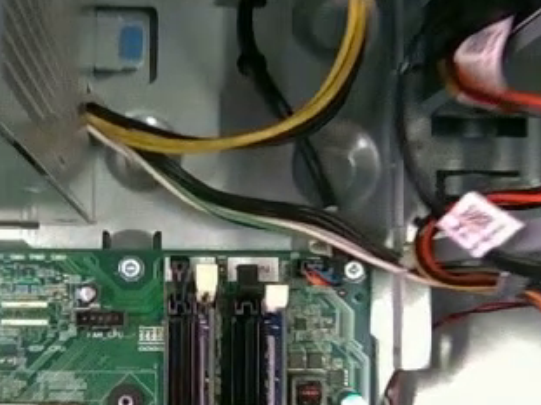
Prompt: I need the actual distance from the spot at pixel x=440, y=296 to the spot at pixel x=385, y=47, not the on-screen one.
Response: around 88 millimeters

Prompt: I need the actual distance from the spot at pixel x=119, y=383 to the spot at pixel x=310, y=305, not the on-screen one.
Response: around 68 millimeters

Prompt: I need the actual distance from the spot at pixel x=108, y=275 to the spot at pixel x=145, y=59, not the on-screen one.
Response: around 76 millimeters

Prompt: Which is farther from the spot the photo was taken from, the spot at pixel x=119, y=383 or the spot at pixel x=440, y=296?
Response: the spot at pixel x=440, y=296

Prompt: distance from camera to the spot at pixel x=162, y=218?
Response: around 233 millimeters

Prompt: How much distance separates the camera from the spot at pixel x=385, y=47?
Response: around 253 millimeters

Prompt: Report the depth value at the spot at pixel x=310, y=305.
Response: around 228 millimeters

